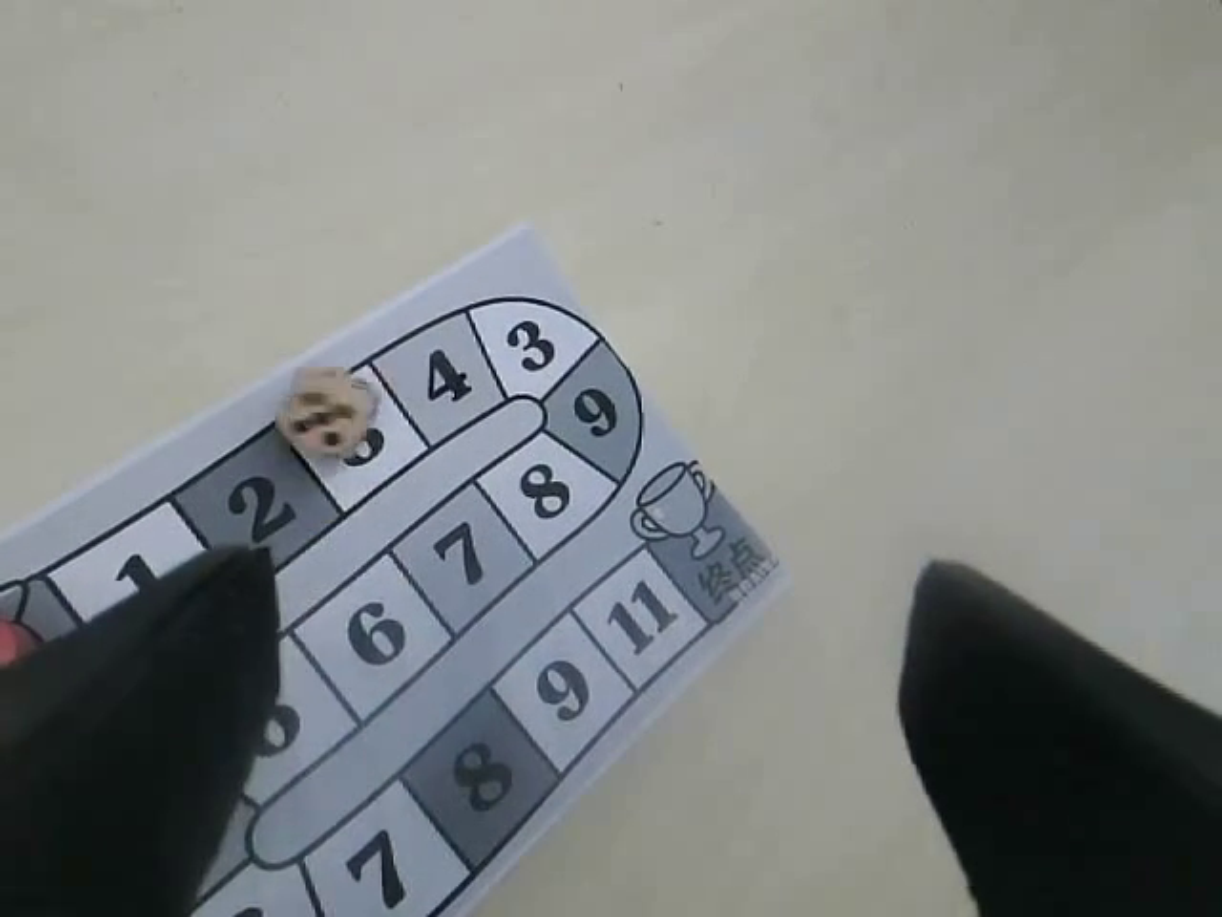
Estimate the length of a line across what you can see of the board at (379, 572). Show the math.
Physical span ≈ 20.7 cm
Edges: (256, 385), (546, 825)
Span in pixels = √((546 − 256)² + (825 − 385)²) = 527 px
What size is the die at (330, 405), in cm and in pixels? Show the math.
Physical span ≈ 3.6 cm
Edges: (310, 453), (344, 372)
Span in pixels = √((344 − 310)² + (453 − 372)²) = 88 px
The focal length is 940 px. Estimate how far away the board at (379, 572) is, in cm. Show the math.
Distance from the camera = focal length × physical span / span in pixels = 940 × 20.7 / 527 = 36.9 cm
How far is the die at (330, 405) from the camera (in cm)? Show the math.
Distance from the camera = focal length × physical span / span in pixels = 940 × 3.6 / 88 = 38.5 cm
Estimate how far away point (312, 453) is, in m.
0.37
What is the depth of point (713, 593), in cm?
42.0
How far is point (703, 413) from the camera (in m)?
0.45
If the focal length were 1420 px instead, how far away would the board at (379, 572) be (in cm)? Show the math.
Distance from the camera = focal length × physical span / span in pixels = 1420 × 20.7 / 527 = 55.8 cm
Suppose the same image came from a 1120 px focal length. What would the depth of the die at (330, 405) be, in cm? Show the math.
Distance from the camera = focal length × physical span / span in pixels = 1120 × 3.6 / 88 = 45.8 cm
